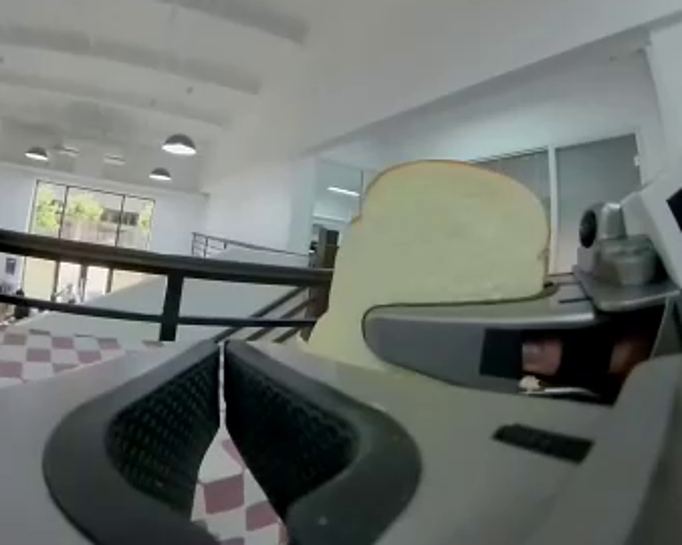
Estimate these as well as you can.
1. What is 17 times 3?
51
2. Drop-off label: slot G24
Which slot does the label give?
The label gives slot G24.
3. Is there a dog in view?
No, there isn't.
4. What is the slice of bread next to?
The slice of bread is next to a black railing.
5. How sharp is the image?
The image is rather soft and slightly blurry.
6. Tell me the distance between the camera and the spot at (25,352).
1.6 ft.
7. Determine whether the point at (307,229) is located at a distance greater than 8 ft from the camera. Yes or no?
Yes.
